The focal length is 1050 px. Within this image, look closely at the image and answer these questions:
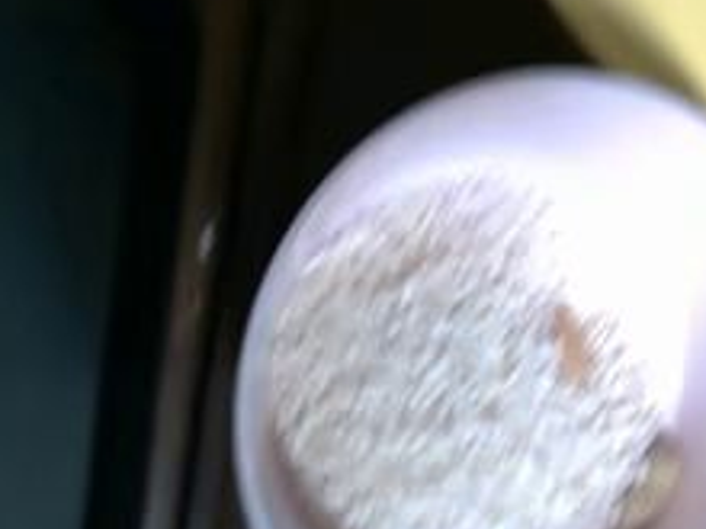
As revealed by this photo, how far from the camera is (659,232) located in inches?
8.62

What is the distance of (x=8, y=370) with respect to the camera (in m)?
0.212

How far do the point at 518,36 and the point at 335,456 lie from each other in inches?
4.04

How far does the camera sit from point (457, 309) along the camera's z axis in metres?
0.219

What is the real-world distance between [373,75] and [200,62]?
2.07 inches

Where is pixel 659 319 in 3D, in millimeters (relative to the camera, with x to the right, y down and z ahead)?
(68, 12, 229)

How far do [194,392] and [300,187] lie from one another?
0.160 feet

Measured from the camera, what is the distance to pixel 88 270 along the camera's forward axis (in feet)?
0.706

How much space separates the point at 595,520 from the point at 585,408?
0.080ft

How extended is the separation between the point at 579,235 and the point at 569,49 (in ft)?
0.149

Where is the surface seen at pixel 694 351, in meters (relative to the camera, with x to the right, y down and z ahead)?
(0.075, 0.019, 0.226)

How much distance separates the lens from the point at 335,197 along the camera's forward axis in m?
0.181

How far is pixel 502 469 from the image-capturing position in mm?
220

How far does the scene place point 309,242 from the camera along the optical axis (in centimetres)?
19.2

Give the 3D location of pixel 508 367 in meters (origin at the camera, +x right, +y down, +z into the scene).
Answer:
(0.033, 0.022, 0.222)

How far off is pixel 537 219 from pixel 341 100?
0.162 ft

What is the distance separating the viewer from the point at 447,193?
215 mm

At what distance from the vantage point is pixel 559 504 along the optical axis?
22.3cm
